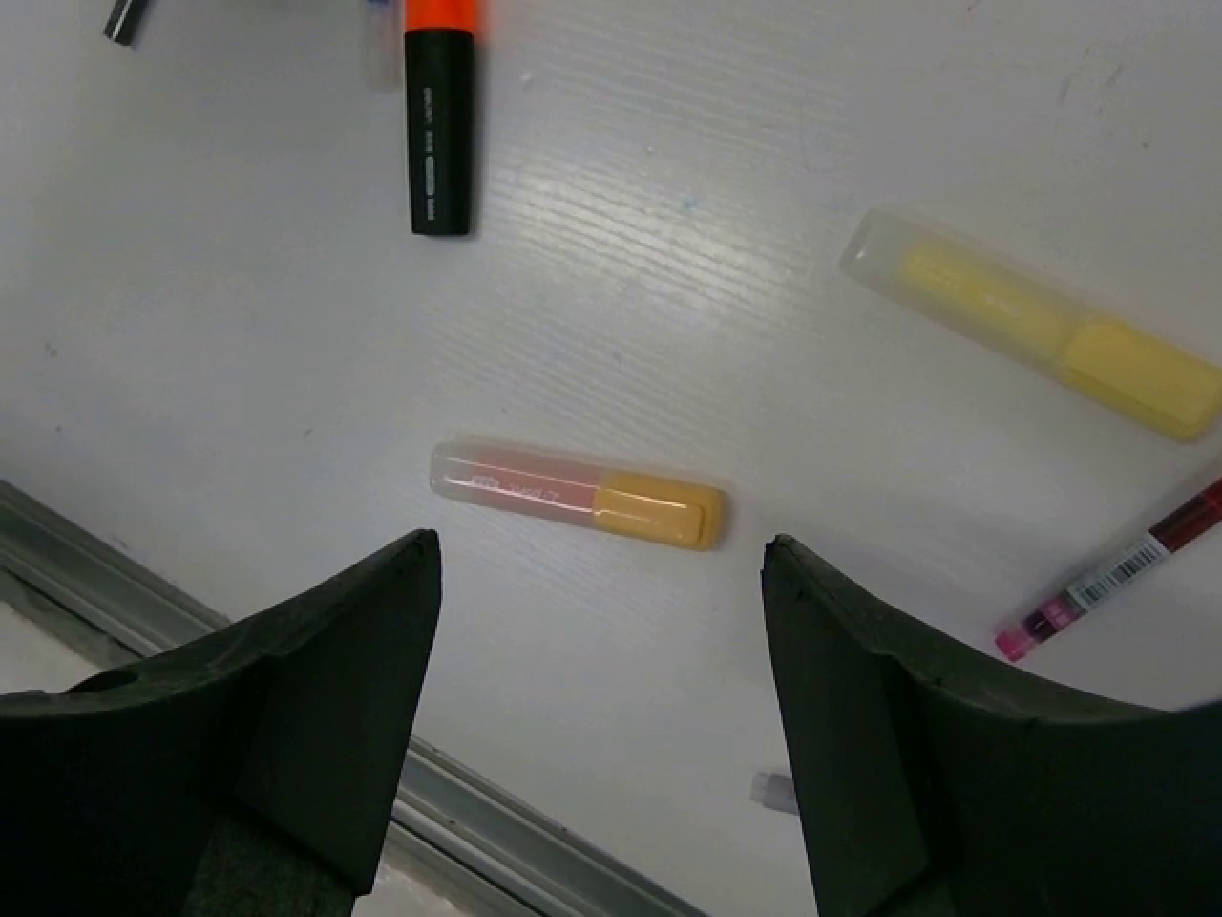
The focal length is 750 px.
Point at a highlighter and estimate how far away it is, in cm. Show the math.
Location: (663, 511)
Opposite edges: (570, 522), (582, 462)
Size in pixels = √((582 - 570)² + (522 - 462)²) = 61 px
Physical size ≈ 2.4 cm
Depth = focal length · physical size / size in pixels = 750 · 2.4 / 61 = 29.5 cm
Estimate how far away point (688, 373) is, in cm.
27.5
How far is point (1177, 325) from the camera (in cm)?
22.4
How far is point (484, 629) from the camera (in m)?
0.319
